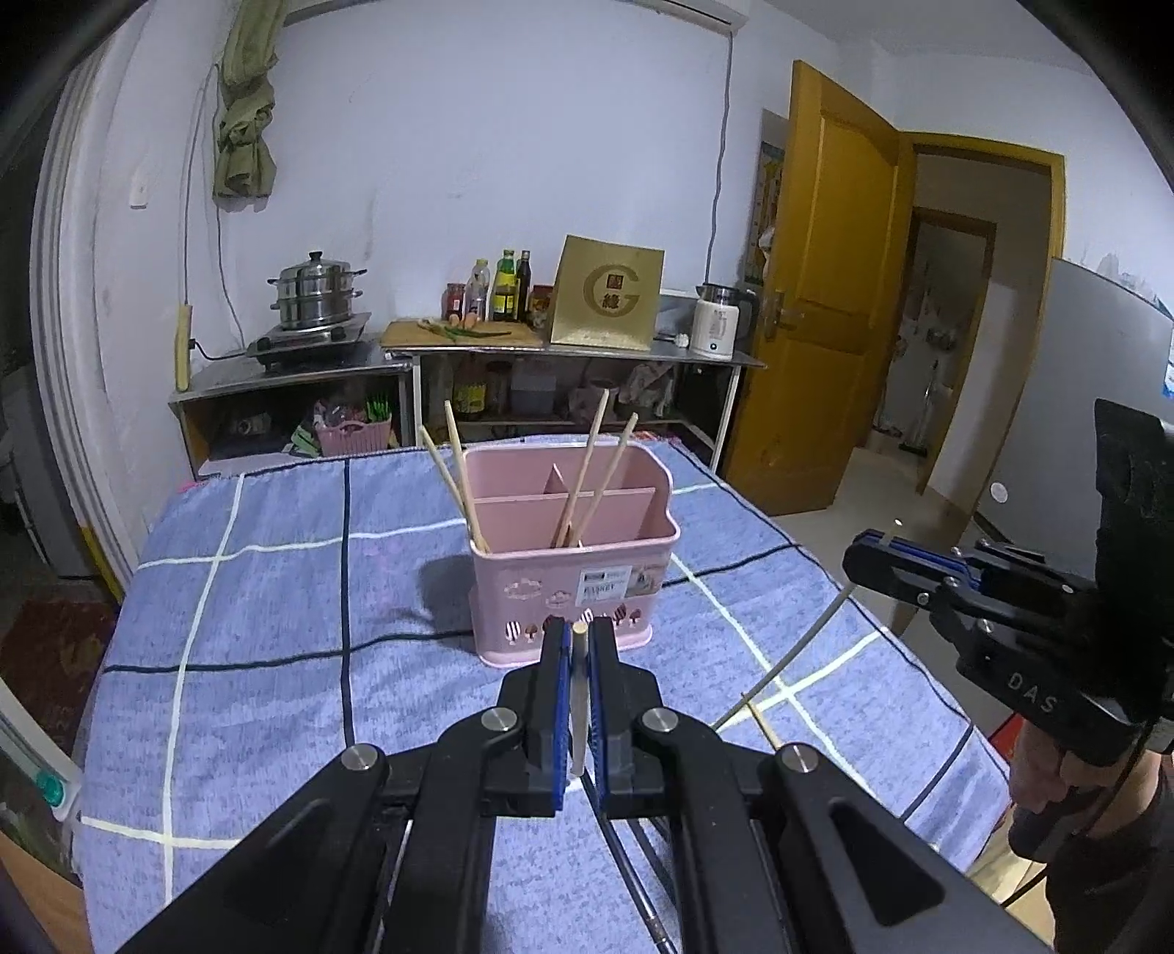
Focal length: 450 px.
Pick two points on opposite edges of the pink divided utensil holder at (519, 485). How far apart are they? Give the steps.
Real span: about 13.8 cm
Edge pixels: (473, 556), (672, 551)
Apparent span = sqrt((672 - 473)^2 + (556 - 551)^2) = 199 px
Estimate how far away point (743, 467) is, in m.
1.699
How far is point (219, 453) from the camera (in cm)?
103.8
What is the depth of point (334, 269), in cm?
99.6
